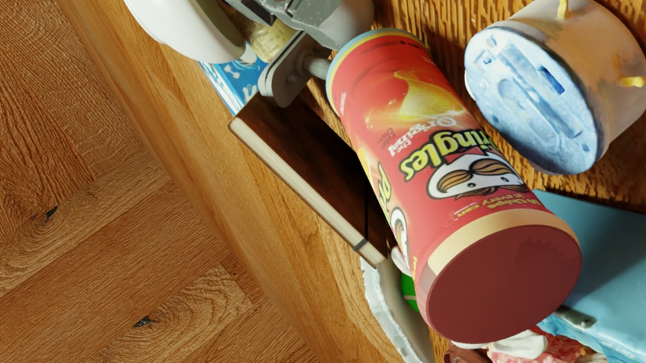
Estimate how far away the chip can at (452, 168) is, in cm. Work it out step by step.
Opposite edges: (331, 62), (540, 321)
Actual size across the line of sight ≈ 20.4 cm
Apparent size = √((540 − 331)² + (321 − 62)²) = 333 px
Focal length ≈ 720 px
Distance = focal length × actual size ÷ apparent size = 720 × 20.4 ÷ 333 = 44.1 cm
